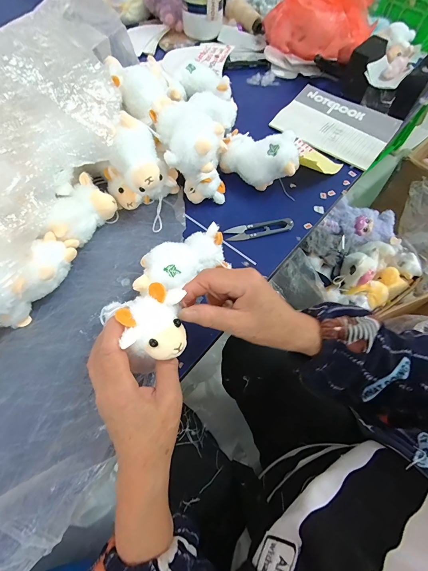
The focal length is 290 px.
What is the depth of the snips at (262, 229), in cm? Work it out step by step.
Opposite edges: (223, 236), (293, 224)
Actual size ≈ 10.7 cm
Apparent size = sqrt((293 - 223)^2 + (236 - 224)^2) = 71 px
Distance = focal length * actual size / apparent size = 290 * 10.7 / 71 = 43.7 cm
